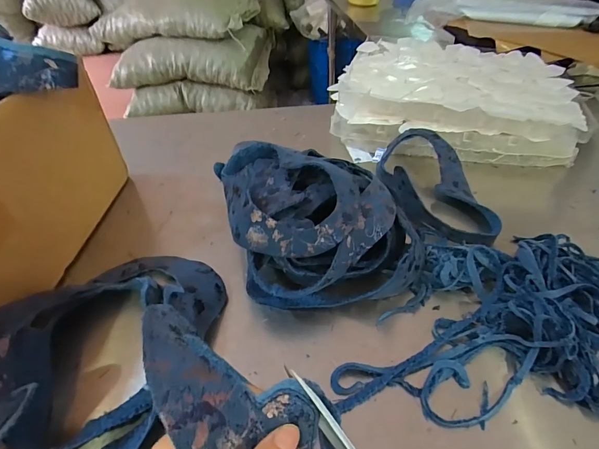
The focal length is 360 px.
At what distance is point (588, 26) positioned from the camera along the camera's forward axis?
3.049 ft

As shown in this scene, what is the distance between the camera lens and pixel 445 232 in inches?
20.27

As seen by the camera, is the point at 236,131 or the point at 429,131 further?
the point at 236,131

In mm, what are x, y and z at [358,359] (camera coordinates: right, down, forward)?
(64, 144, 381)

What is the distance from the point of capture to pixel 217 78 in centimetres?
234.5

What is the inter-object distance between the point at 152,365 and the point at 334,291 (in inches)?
10.89

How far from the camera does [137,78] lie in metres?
2.40

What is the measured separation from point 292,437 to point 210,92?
2.52 metres

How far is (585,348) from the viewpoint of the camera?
0.34 m

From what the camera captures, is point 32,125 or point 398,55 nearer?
point 32,125

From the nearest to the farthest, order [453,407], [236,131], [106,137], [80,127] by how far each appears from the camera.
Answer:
[453,407]
[80,127]
[106,137]
[236,131]

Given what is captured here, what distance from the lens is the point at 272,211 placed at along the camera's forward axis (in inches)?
17.10

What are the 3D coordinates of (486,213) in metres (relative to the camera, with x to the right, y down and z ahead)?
(0.293, -0.017, 0.536)

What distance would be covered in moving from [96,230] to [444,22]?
1.10m

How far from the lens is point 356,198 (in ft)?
1.44

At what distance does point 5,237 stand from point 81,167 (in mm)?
154

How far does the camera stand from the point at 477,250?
1.431 ft

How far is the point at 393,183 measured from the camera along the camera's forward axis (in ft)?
1.89

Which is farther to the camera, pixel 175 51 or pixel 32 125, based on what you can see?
pixel 175 51

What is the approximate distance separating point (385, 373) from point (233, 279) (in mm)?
222

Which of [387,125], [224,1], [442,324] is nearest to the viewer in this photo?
[442,324]

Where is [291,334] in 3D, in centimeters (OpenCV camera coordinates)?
(-0.8, 12.5, 41.0)

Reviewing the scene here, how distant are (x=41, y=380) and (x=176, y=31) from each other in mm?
2341
